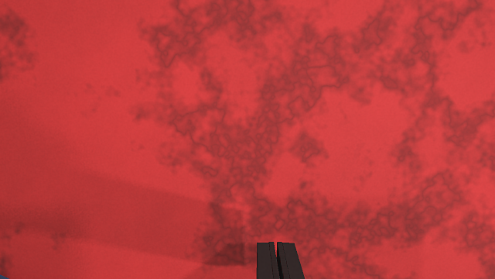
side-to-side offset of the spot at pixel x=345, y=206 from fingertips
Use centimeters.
Right: 3.1 centimetres.

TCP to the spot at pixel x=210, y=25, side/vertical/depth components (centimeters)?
Left: 2.5 centimetres, up: 9.3 centimetres, forward: 2.0 centimetres.

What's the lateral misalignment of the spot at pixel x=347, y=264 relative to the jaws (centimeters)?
Right: 3.3 centimetres.

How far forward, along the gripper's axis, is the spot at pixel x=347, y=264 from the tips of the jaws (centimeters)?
1.4 centimetres.

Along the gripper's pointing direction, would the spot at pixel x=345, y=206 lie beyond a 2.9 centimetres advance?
No.

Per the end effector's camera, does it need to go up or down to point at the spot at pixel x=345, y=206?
Up.

